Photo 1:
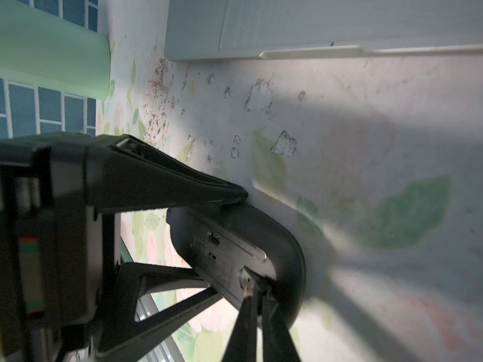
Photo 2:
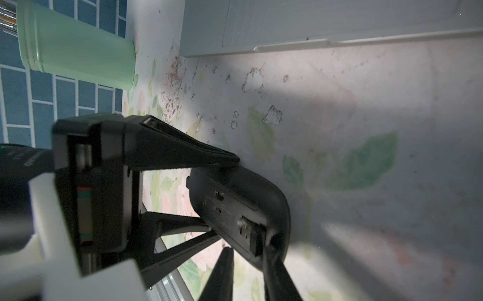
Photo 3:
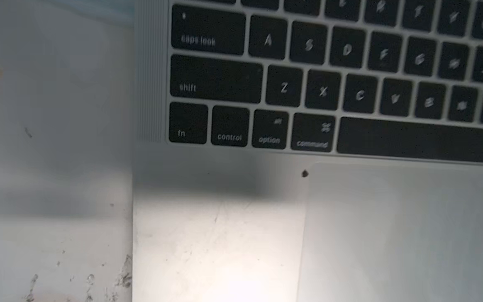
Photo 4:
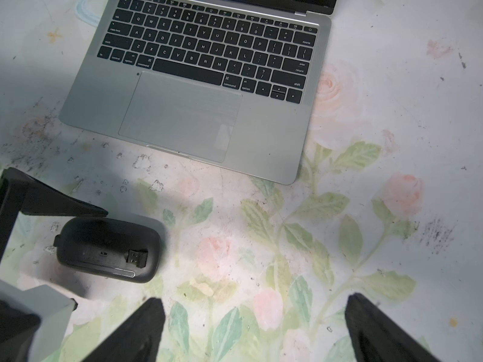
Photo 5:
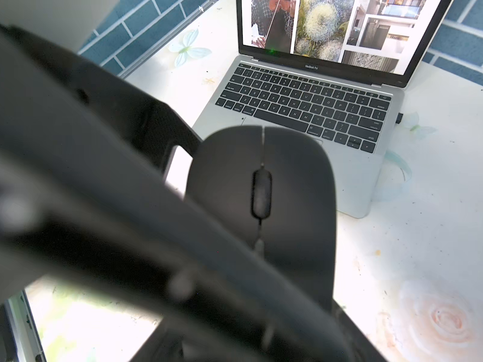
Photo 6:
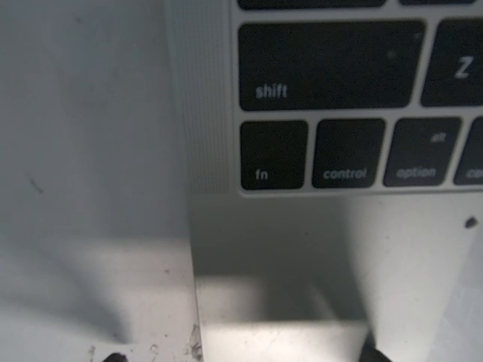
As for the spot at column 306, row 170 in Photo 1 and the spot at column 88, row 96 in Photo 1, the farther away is the spot at column 88, row 96 in Photo 1.
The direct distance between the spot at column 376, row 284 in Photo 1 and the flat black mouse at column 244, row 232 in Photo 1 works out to 66 mm.
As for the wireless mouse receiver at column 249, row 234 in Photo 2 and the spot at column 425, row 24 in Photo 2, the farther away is the wireless mouse receiver at column 249, row 234 in Photo 2.
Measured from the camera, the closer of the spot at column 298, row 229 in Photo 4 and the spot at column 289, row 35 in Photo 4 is the spot at column 298, row 229 in Photo 4.
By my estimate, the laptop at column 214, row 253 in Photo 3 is 139 mm from the camera.
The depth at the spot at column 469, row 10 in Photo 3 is 145 mm.
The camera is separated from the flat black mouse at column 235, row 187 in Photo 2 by 123 mm.
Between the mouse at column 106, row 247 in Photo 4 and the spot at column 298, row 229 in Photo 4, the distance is 207 mm.
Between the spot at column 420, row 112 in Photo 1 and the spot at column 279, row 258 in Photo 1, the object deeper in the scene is the spot at column 279, row 258 in Photo 1.
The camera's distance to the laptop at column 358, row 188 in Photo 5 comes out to 275 mm.
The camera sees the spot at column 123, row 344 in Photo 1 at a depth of 100 mm.
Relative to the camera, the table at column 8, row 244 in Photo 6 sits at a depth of 83 mm.
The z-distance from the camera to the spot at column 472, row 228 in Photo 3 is 164 mm.
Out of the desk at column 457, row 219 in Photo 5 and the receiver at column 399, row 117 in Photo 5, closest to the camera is the desk.
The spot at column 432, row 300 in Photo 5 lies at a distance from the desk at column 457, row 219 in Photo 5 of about 100 mm.
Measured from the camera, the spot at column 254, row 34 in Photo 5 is 401 mm away.
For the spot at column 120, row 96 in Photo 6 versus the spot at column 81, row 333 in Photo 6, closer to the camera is the spot at column 120, row 96 in Photo 6.
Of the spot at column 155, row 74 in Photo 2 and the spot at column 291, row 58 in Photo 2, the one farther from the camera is the spot at column 155, row 74 in Photo 2.
